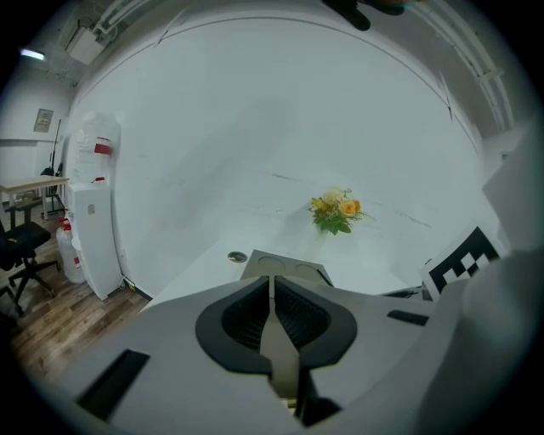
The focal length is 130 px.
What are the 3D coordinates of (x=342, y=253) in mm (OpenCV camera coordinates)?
(307, 163, 512)

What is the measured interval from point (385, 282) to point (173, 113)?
4.069 feet

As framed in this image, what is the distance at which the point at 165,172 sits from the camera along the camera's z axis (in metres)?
0.484

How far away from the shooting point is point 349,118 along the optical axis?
0.407 metres

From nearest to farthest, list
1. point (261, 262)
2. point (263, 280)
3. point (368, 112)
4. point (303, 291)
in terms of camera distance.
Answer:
point (303, 291)
point (263, 280)
point (261, 262)
point (368, 112)

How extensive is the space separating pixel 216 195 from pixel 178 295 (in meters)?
0.378

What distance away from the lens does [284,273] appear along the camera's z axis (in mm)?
310

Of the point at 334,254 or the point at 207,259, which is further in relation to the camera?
the point at 334,254

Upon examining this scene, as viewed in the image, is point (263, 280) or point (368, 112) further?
point (368, 112)

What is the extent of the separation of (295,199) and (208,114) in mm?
518

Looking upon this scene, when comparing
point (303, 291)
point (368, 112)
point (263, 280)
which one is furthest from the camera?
point (368, 112)

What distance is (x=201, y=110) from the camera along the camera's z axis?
1.397ft

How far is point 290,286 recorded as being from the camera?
0.087 metres

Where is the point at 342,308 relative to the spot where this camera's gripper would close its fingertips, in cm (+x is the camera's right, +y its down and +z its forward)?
(3.0, -0.3, -5.3)

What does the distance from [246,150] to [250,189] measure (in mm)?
149

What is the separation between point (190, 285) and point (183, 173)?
463 mm

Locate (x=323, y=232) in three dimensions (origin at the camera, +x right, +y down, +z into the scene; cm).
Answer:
(16.8, 5.2, 40.2)

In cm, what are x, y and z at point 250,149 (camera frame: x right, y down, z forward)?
(-8.3, -25.8, 45.3)

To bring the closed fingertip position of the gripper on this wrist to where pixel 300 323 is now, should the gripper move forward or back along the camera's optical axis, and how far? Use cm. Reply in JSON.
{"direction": "back", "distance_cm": 3.8}

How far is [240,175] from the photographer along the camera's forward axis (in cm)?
47.3

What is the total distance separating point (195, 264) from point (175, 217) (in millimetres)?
333

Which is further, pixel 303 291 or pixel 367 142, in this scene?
pixel 367 142

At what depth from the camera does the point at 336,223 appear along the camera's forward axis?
34.6cm

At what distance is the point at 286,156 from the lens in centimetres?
45.2

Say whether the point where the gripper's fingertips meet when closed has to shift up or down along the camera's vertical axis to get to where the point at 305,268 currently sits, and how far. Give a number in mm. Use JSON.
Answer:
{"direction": "down", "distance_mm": 99}

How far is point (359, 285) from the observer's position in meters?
0.379

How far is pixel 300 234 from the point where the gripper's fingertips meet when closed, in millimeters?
408
